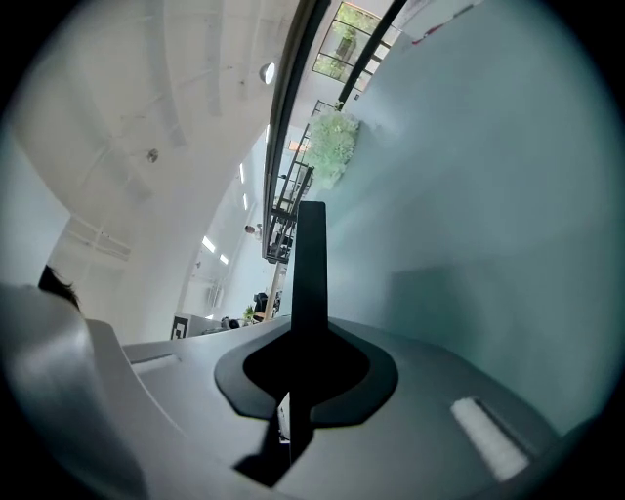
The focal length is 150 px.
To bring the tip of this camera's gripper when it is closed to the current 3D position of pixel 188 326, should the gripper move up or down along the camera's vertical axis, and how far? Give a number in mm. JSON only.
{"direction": "down", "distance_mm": 46}

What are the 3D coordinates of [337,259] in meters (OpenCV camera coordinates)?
(0.037, 0.024, 0.217)

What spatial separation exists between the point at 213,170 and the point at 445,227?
390.4cm

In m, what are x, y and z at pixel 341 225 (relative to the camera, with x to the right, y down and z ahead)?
(0.047, -0.030, 0.236)

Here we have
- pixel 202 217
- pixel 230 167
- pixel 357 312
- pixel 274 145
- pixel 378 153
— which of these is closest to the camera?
pixel 357 312

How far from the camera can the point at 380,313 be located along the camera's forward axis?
0.108 m

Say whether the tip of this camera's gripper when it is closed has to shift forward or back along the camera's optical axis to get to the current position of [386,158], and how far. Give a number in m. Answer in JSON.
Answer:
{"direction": "forward", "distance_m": 0.044}

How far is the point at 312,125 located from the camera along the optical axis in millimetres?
250

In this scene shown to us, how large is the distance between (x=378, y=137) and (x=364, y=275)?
0.632ft

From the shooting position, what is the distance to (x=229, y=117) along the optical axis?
10.022ft

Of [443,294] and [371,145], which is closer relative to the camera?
[443,294]

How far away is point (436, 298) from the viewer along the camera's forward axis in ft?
0.227

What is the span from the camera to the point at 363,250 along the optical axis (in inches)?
6.24

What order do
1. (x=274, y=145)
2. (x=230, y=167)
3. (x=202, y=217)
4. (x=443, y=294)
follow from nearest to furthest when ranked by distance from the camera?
(x=443, y=294), (x=274, y=145), (x=202, y=217), (x=230, y=167)

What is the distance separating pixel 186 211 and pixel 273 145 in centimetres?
277.4

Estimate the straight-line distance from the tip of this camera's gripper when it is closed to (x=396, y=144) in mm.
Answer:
195

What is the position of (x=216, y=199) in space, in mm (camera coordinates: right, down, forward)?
(-2089, -949, 2817)

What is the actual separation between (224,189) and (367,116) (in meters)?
3.637

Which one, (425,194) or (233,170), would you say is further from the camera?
(233,170)

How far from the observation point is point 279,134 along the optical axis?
0.539m

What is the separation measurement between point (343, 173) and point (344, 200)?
7.8 centimetres

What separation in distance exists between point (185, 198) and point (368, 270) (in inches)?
133.19

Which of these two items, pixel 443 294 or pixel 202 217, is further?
pixel 202 217

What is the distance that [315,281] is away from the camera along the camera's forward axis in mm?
91

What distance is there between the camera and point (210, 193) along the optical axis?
2.710m

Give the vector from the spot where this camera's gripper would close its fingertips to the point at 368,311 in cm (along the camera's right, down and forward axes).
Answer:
(5.8, 0.8, 1.6)

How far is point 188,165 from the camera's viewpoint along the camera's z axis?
7.486 ft
